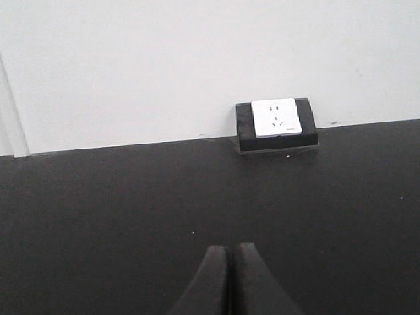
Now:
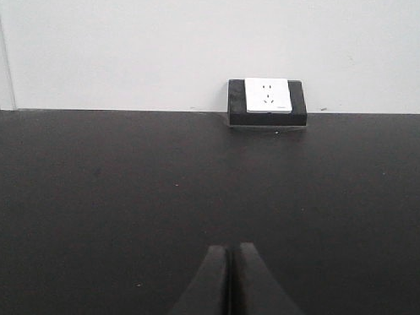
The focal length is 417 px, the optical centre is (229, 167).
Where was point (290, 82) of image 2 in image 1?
[297, 100]
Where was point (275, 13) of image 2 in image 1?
[276, 33]
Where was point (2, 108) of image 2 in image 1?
[15, 155]
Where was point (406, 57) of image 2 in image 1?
[415, 62]
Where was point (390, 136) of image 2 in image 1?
[405, 149]
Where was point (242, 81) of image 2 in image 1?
[249, 105]
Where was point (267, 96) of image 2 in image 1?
[275, 119]
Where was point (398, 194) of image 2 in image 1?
[418, 222]
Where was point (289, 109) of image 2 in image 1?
[298, 130]
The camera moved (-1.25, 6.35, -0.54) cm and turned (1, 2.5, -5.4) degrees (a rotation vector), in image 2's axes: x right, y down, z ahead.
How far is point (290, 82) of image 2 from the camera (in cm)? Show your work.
Same point in image 1: (297, 100)
Lens distortion: small
With the camera's turn undone = (297, 100) rotated by (-1, -2.5, 5.4) degrees = (284, 114)
Parallax in y = 114 - 82 = 32 px
Pixels from centre = 114 - 167 = -53 px
Depth = (focal length · move down - pixels from centre · move ahead) / parallax = (417 · 6.35 - (-53) · (-0.54)) / 32 = (2647.95 - 28.62) / 32 = 2619.33 / 32 = 81.9 cm
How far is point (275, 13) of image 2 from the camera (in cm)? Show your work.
Same point in image 1: (276, 33)
Lens distortion: small
With the camera's turn undone = (276, 33) rotated by (-1, -2.5, 5.4) degrees = (269, 46)
Parallax in y = 46 - 13 = 33 px
Pixels from centre = 46 - 167 = -121 px
Depth = (focal length · move down - pixels from centre · move ahead) / parallax = (417 · 6.35 - (-121) · (-0.54)) / 33 = (2647.95 - 65.34) / 33 = 2582.61 / 33 = 78.3 cm
